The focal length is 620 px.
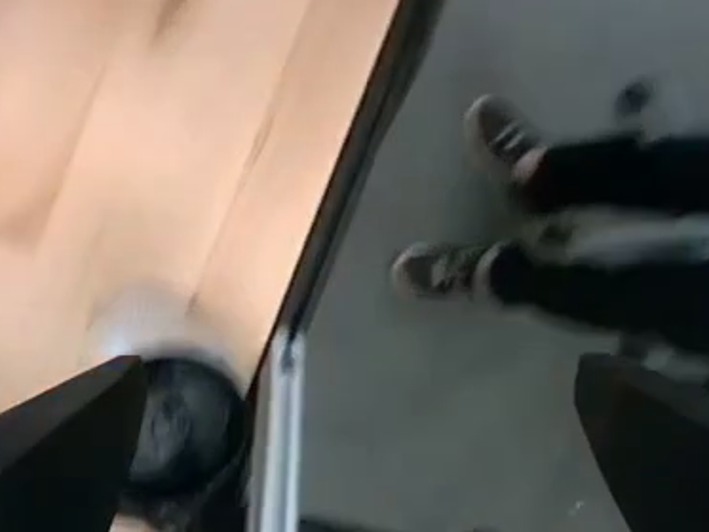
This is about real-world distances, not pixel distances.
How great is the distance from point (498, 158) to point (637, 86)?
1.570ft

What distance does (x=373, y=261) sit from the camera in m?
1.340

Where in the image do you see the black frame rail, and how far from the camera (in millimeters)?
(352, 156), 383 millimeters

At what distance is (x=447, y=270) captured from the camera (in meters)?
1.312

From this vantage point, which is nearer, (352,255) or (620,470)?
(620,470)

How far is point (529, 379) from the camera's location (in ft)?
5.062

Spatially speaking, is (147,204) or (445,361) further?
(445,361)

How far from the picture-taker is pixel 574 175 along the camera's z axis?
1214 mm

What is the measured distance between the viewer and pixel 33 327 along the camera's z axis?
32.0 cm

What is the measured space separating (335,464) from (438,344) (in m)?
0.354

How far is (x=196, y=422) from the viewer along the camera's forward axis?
21.1 cm

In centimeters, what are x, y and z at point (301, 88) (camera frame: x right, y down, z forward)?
(-3.2, -10.5, 36.5)

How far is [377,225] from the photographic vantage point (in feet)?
4.382

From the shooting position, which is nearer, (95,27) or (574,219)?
(95,27)

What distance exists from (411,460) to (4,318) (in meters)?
1.241

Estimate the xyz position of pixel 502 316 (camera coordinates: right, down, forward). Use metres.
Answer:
(0.348, 0.120, 1.486)

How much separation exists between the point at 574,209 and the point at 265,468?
1.083 m

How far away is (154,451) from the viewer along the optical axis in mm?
206

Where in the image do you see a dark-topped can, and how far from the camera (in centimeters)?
(164, 418), 20.6 centimeters
